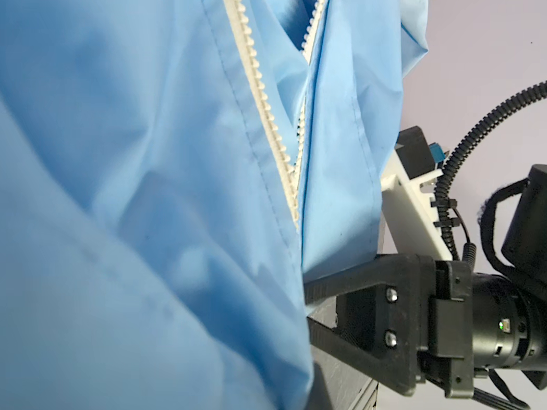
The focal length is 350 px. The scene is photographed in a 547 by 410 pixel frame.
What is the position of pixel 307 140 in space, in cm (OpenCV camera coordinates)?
(1.6, -2.8, 16.1)

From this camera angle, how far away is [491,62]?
0.577 meters

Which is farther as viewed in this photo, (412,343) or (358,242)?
(358,242)

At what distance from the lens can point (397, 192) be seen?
199mm

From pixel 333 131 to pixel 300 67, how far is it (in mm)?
40

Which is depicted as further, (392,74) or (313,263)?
(392,74)

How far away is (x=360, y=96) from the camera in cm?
19.4

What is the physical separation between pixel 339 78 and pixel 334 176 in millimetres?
46

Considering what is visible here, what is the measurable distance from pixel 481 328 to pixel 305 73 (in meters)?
0.143

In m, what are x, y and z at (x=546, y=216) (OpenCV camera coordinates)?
(0.141, 0.005, 0.180)

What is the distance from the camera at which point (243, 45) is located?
103mm

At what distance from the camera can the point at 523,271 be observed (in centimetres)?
19.0

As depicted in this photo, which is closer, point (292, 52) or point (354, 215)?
point (292, 52)

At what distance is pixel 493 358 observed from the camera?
6.94 inches

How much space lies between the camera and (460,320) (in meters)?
0.161

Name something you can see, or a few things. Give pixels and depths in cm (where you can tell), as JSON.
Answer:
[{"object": "cloth", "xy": [43, 150]}, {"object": "zipper teeth", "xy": [250, 57], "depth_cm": 10.5}]

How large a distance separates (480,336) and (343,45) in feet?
0.495

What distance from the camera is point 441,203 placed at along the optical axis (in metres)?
0.198
